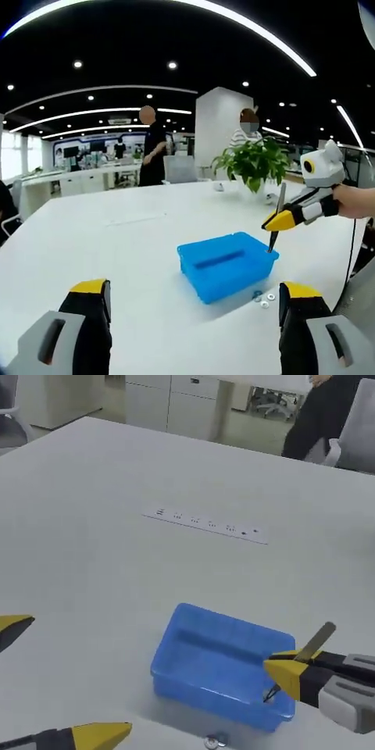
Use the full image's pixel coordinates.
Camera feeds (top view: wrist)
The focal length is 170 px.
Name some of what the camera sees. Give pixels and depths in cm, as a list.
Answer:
- blue rectangular container [228,264]: 31.8 cm

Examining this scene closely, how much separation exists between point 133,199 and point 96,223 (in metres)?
0.32

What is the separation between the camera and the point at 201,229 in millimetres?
495

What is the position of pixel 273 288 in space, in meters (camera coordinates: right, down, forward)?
(0.158, 0.185, 0.234)

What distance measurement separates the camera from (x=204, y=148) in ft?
11.36

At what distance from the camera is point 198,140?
11.933 feet

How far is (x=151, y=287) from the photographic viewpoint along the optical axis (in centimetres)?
25.6

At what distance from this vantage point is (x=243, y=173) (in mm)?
736

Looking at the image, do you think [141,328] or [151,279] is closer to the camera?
[141,328]

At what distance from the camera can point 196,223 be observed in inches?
21.29

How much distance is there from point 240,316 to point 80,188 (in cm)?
267.9

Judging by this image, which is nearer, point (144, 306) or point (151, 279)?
point (144, 306)

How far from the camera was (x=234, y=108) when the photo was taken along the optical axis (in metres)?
2.99

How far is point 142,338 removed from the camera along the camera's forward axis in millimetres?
149

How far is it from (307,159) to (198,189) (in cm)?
84.2

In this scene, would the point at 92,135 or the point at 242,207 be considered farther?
the point at 92,135

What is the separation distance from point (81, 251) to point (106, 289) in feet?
1.18

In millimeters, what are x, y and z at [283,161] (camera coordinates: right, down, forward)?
(458, -136, 697)
